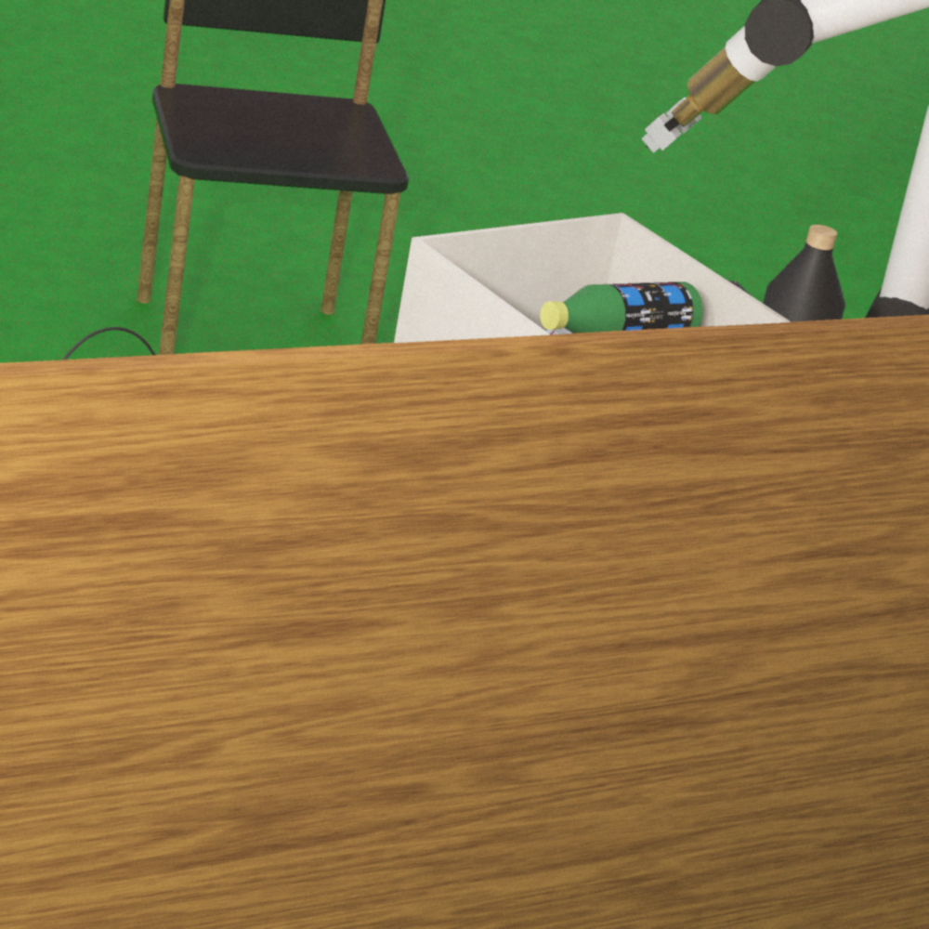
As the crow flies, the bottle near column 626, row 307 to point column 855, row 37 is four hundred ninety-four centimetres.
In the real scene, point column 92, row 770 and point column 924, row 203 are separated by one hundred thirty-three centimetres, point to point.
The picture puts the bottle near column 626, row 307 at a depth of two hundred forty-three centimetres.
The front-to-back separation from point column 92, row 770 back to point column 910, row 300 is ninety centimetres.
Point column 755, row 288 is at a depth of five hundred seventeen centimetres.
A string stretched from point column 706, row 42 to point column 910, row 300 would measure four hundred nineteen centimetres.
